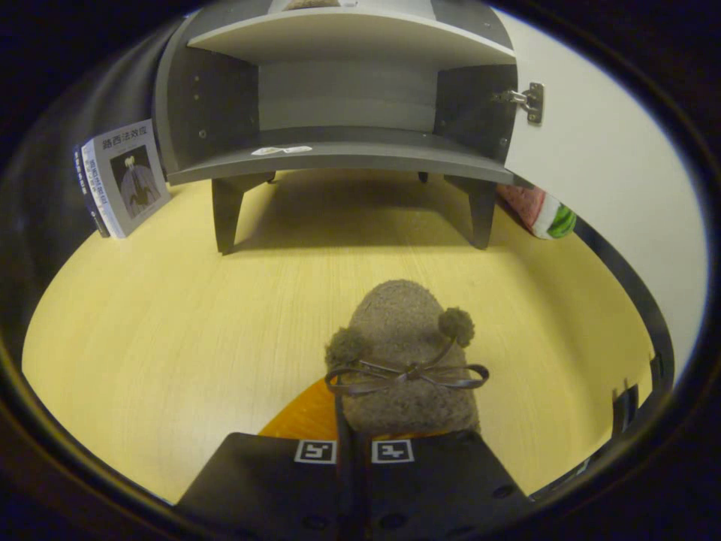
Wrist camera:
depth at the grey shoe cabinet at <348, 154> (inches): 7.4
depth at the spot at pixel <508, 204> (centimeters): 43.4
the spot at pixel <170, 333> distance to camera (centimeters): 16.9
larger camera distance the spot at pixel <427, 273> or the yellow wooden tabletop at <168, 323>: spot at pixel <427, 273>
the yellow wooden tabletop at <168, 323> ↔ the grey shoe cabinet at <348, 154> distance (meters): 0.243
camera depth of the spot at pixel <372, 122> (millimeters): 398
